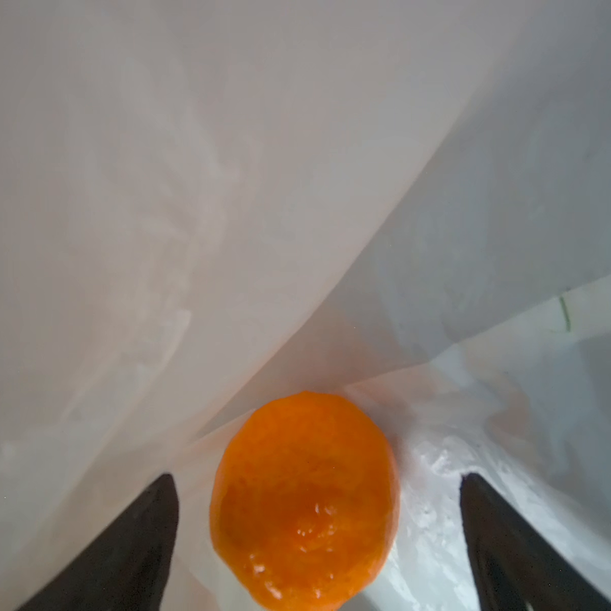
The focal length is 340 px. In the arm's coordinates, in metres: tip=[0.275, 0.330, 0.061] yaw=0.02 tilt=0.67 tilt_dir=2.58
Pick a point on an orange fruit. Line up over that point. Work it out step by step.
Orange fruit: at (307, 493)
Spot straight below the gripper: (317, 489)
Offset right in the picture ~ -0.002 m
Offset up in the picture ~ -0.001 m
Picture right, in the arm's axes = (cos(yaw), sin(yaw)) = (cos(0.02), sin(0.02)) = (1.000, 0.020)
Picture up, in the arm's axes = (-sin(yaw), cos(yaw)) = (-0.020, 1.000)
Move = offset right * picture right + offset up * picture up = -0.002 * (1.000, 0.020) + (-0.001) * (-0.020, 1.000) = (-0.002, -0.001) m
Goal = tip + move = (0.275, 0.330) + (-0.002, -0.001) = (0.273, 0.329) m
Distance to move = sqrt((-0.002)**2 + (-0.001)**2) = 0.002 m
Lined up to begin with (within 0.02 m)? 0.002 < 0.02, so yes
